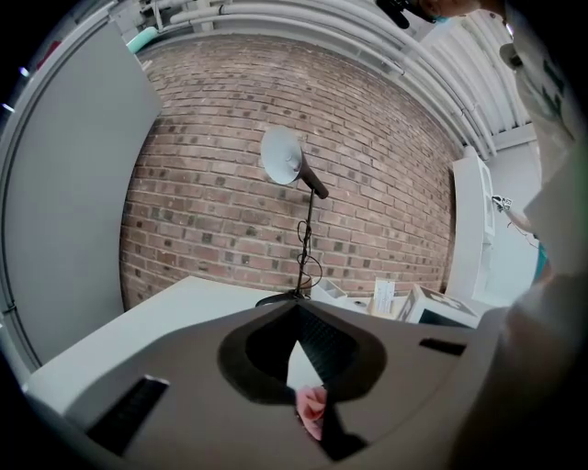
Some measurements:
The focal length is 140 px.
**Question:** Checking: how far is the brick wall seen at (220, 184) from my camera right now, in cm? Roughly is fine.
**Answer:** 50cm

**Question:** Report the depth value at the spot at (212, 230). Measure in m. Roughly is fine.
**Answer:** 0.50m

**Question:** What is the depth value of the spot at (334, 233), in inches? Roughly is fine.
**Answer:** 24in

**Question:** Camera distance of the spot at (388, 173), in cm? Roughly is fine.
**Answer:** 66cm

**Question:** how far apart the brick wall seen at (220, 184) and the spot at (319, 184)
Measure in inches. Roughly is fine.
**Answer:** 15in

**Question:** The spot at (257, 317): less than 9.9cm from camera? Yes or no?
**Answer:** yes

